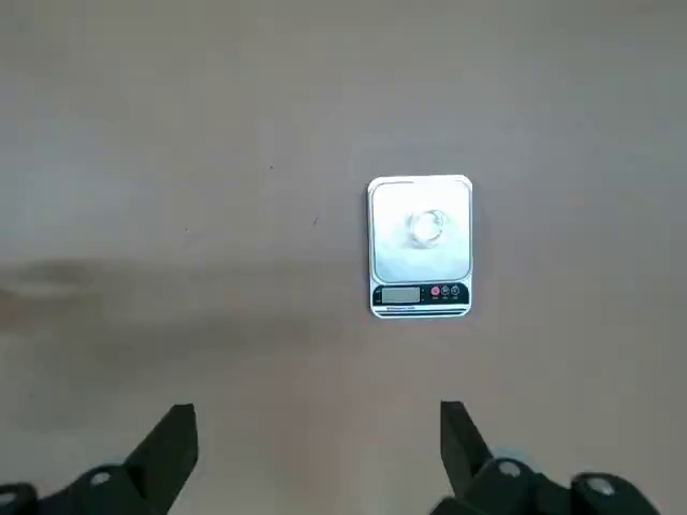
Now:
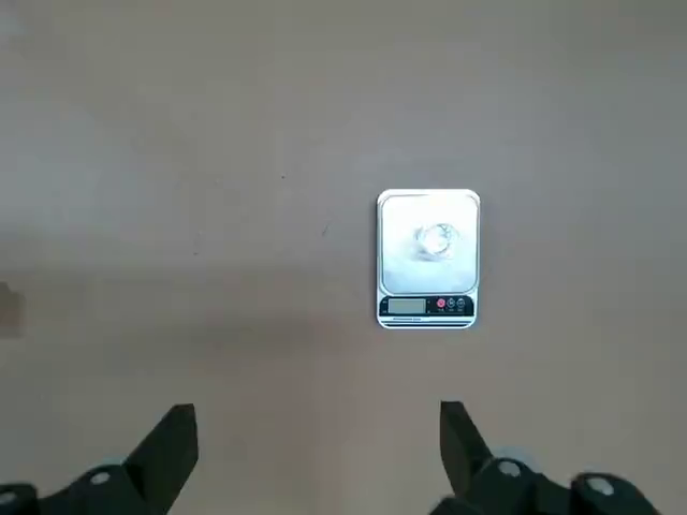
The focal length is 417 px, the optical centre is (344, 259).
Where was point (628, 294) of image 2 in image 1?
[625, 276]
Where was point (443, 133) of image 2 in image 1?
[432, 118]
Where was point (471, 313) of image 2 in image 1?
[466, 301]
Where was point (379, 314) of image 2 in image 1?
[373, 304]
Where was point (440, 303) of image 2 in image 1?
[434, 291]
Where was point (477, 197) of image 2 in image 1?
[468, 183]
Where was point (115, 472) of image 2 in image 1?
on the gripper
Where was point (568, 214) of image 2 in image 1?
[562, 196]
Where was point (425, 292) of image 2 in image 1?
[419, 280]
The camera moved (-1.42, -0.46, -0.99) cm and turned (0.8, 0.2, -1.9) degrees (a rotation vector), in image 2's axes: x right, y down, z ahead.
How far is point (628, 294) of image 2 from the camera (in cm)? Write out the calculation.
Match in image 1: (625, 276)
Lens distortion: small
With the camera's turn undone = (625, 276) rotated by (-0.8, -0.2, 1.9) degrees = (622, 291)
Disparity in x = 622 - 628 = -6 px, too small to triangulate
Depth by eye ~ 62.3 cm
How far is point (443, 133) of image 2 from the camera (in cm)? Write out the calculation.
Match in image 1: (432, 118)
Lens distortion: small
With the camera's turn undone = (432, 118) rotated by (-0.8, -0.2, 1.9) degrees = (435, 128)
Disparity in x = 435 - 443 = -8 px, too small to triangulate
Depth by eye ~ 60.2 cm
